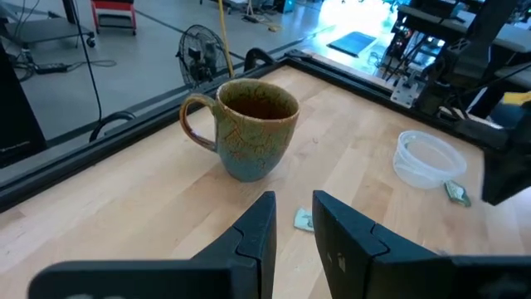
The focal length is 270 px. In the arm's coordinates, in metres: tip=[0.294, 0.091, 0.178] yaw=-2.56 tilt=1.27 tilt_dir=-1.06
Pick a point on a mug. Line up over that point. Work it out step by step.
Mug: pixel (253, 108)
Where the gripper would land: below the image
Error right in the image ≈ -0.008 m
Error up in the image ≈ 0.264 m
Image right, in the arm's axes = (cos(yaw), sin(yaw)) = (cos(-2.56), sin(-2.56)) = (-0.836, -0.549)
Image up, in the arm's axes = (-sin(yaw), cos(yaw)) = (0.549, -0.836)
Move = error right · image right + error up · image up = -0.008 · (-0.836, -0.549) + 0.264 · (0.549, -0.836) = (0.152, -0.216) m
Goal = tip + move = (0.294, 0.091) + (0.152, -0.216) = (0.446, -0.125) m
Length of the move = √(0.152² + (-0.216)²) = 0.264 m
Lined up already (within 0.02 m)? 0.264 ≥ 0.02, so no
